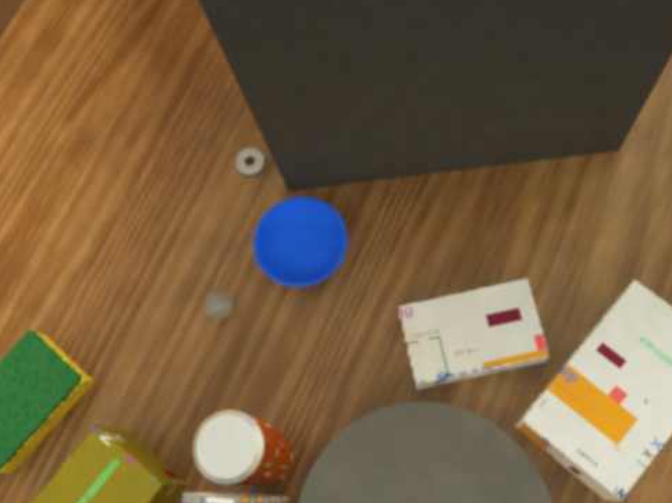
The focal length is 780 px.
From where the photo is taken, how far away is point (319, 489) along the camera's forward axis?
66.1 centimetres

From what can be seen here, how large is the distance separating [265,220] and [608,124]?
0.323 meters

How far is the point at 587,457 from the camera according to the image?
0.605 metres

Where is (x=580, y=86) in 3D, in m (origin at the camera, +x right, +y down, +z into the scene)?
(0.194, -0.130, 0.612)

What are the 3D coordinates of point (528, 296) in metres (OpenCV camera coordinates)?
(0.168, 0.040, 0.675)

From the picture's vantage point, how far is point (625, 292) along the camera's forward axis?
2.099ft

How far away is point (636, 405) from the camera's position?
61.2 centimetres

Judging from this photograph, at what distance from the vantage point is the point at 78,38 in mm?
847

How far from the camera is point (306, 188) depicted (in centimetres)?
76.2

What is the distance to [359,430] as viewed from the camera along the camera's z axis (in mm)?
670

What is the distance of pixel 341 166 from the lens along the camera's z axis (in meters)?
0.719

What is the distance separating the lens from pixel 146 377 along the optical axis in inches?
28.62

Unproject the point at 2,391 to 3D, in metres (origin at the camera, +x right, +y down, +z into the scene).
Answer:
(-0.301, 0.126, 0.707)
